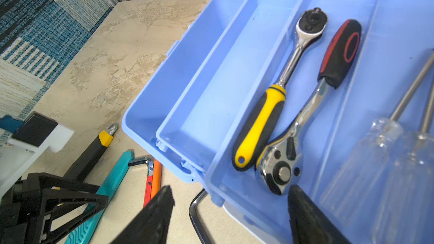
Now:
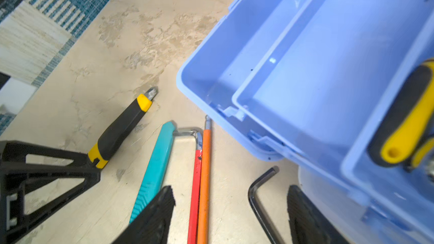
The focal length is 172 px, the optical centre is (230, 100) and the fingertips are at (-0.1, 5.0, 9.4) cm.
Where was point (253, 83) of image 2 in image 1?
[176, 117]
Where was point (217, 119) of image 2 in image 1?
[151, 152]
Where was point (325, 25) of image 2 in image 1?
[232, 61]
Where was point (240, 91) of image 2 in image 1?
[163, 126]
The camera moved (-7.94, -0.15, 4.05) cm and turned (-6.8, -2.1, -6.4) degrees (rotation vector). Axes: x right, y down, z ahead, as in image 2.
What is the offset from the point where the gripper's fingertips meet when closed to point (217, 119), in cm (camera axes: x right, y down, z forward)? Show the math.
Match in image 1: (151, 152)
Lens distortion: small
With the camera's turn undone = (151, 152) rotated by (6.8, 2.1, 6.4) degrees = (156, 121)
Shift in x = 156 - 217 = -61 px
Pixels from centre = 156 - 230 = -74 px
Depth = (focal length · move right - pixels from centre · move ahead) / shift = (172 · (-7.94) - (-74) · 4.05) / (-61) = (-1365.68 - (-299.7)) / (-61) = -1065.98 / (-61) = 17.5 cm
Right of the camera = (x - centre x) · depth / focal length = (217 - 230) · 17.5 / 172 = -1.3 cm
Down from the camera = (y - centre y) · depth / focal length = (119 - 100) · 17.5 / 172 = 1.9 cm
From the fingertips = (right, down, depth) - fingertips = (-1.3, 1.9, 17.5) - (-0.1, 5.0, 9.4) = (-1.2, -3.1, 8.1) cm
If I closed now, would that point be between the fingertips? no
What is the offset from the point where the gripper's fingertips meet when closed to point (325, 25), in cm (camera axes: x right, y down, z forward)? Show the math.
Match in image 1: (232, 61)
Lens distortion: small
With the camera's turn undone = (232, 61) rotated by (6.8, 2.1, 6.4) degrees = (244, 40)
Shift in x = 244 - 325 = -81 px
Pixels from centre = 244 - 230 = 14 px
Depth = (focal length · move right - pixels from centre · move ahead) / shift = (172 · (-7.94) - 14 · 4.05) / (-81) = (-1365.68 - 56.7) / (-81) = -1422.38 / (-81) = 17.6 cm
Right of the camera ≈ 9.8 cm
Down from the camera ≈ -7.3 cm
From the fingertips = (right, down, depth) - fingertips = (9.8, -7.3, 17.6) - (-0.1, 5.0, 9.4) = (9.9, -12.3, 8.2) cm
If I closed now, would that point be between the fingertips? no
